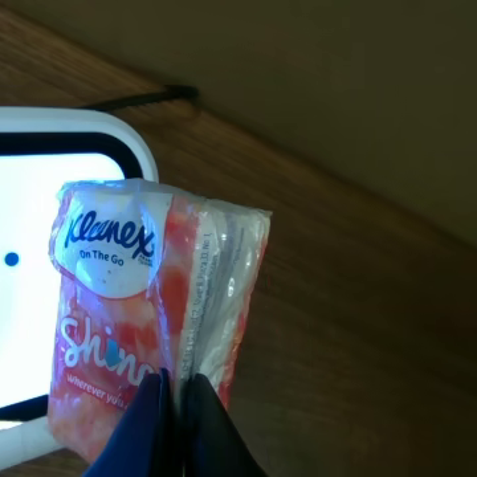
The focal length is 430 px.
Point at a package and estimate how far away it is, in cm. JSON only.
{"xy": [158, 247], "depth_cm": 9.2}
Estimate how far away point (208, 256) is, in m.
0.089
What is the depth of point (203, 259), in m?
0.088
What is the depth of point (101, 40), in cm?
24.2
